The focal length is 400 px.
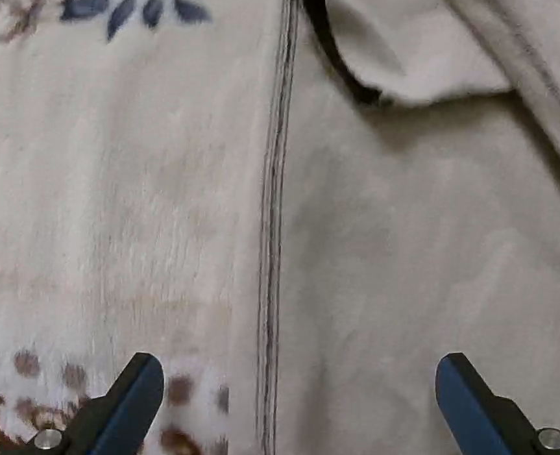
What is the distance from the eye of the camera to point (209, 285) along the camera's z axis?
150 millimetres

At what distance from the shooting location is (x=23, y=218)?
0.531 ft

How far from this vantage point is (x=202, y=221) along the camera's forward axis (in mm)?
154

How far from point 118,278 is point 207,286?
0.039 meters

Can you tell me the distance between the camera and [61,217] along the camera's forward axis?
0.522 ft

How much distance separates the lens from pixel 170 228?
155 mm

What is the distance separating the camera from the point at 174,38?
0.547ft

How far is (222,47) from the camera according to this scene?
16.2 cm

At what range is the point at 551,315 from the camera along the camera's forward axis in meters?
0.142

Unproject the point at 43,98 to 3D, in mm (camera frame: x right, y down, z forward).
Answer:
(-125, -69, 173)

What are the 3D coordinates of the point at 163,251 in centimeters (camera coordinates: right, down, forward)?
(-4.7, 0.9, 15.3)

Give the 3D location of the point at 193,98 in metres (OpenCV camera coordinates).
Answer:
(-0.037, -0.054, 0.157)

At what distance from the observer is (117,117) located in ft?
0.527
